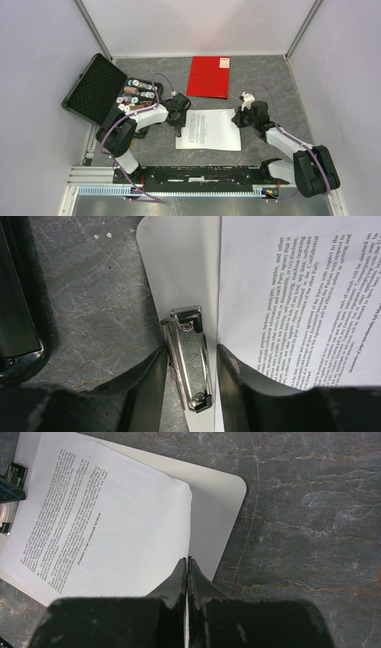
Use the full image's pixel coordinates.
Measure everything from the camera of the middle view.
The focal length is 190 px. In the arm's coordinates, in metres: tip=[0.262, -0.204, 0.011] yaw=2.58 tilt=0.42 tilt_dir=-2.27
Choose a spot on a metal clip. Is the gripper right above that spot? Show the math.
Metal clip: pixel (188, 358)
Spot straight below the gripper: (190, 348)
Gap right in the image ≈ -0.002 m
Gap up in the image ≈ -0.004 m
Image right, in the arm's axes = (cos(yaw), sin(yaw)) = (cos(2.58), sin(2.58)) = (-0.846, 0.533)
Image up, in the arm's axes = (-sin(yaw), cos(yaw)) = (-0.533, -0.846)
Move = gap right × image right + gap up × image up = -0.002 × (-0.846, 0.533) + (-0.004) × (-0.533, -0.846) = (0.004, 0.002) m
New position = tip + move = (0.262, -0.204) + (0.004, 0.002) = (0.266, -0.202) m
Length of the move = √(0.004² + 0.002²) = 0.004 m
Lined up (within 0.02 m)? 0.004 < 0.02, so yes
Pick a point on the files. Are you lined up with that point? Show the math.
Files: pixel (292, 297)
Spot straight below the gripper: (190, 348)
Gap right in the image ≈ 0.072 m
Gap up in the image ≈ 0.039 m
Image right, in the arm's axes = (cos(yaw), sin(yaw)) = (cos(2.58), sin(2.58)) = (-0.846, 0.533)
Image up, in the arm's axes = (-sin(yaw), cos(yaw)) = (-0.533, -0.846)
Move = gap right × image right + gap up × image up = 0.072 × (-0.846, 0.533) + 0.039 × (-0.533, -0.846) = (-0.082, 0.005) m
New position = tip + move = (0.262, -0.204) + (-0.082, 0.005) = (0.180, -0.199) m
Length of the move = √((-0.082)² + 0.005²) = 0.082 m
Lined up (within 0.02 m)? 0.082 ≥ 0.02, so no
